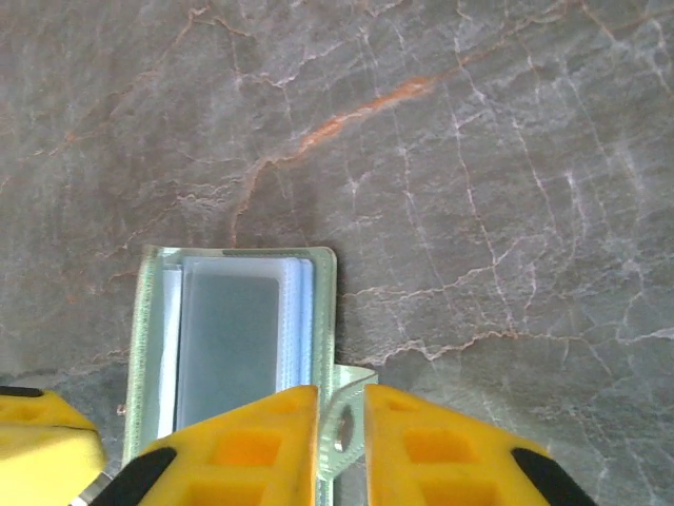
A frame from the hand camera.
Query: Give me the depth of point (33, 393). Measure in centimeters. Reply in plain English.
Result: Point (33, 393) is at a depth of 15.0 cm.
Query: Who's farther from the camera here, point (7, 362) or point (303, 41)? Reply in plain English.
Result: Measured from the camera, the farther of point (7, 362) and point (303, 41) is point (7, 362).
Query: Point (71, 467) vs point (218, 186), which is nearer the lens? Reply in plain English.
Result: Depth-wise, of point (71, 467) and point (218, 186), the nearer is point (71, 467).
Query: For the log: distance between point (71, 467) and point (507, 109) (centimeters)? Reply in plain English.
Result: The estimated distance from point (507, 109) to point (71, 467) is 17.1 cm.
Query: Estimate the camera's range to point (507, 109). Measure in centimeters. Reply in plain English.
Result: The distance between the lens and point (507, 109) is 12.0 cm.
